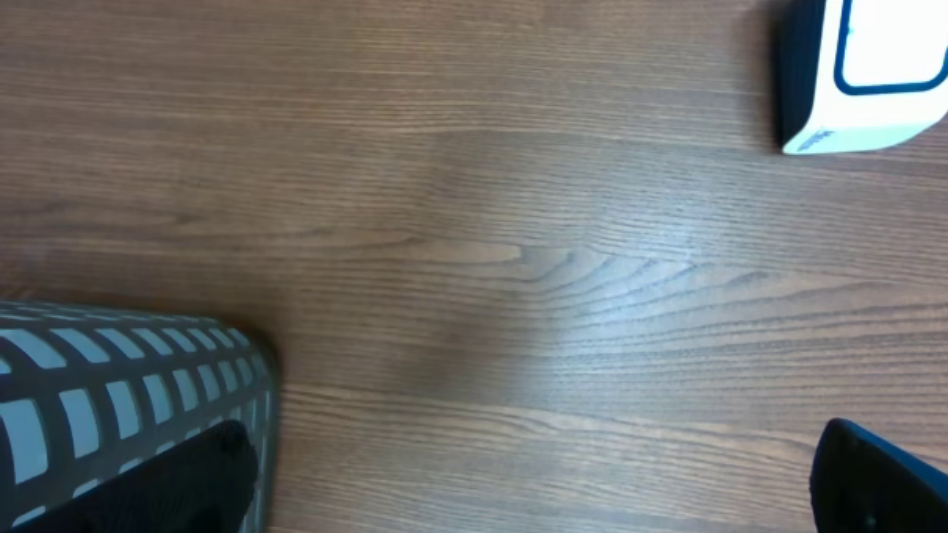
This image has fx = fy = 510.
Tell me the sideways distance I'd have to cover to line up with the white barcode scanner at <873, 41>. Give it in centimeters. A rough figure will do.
Just about 23 centimeters right.
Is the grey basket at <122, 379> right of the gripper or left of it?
Left, as far as I can tell.
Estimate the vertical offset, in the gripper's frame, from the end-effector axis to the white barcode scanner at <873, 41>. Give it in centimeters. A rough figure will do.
Move 6 centimeters up.
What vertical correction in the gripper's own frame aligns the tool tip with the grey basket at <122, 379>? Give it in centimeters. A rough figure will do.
Move 6 centimeters down.
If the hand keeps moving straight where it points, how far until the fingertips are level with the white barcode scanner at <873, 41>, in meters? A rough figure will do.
Approx. 0.27 meters.
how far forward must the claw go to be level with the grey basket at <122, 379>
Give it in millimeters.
The grey basket at <122, 379> is 94 millimeters ahead.
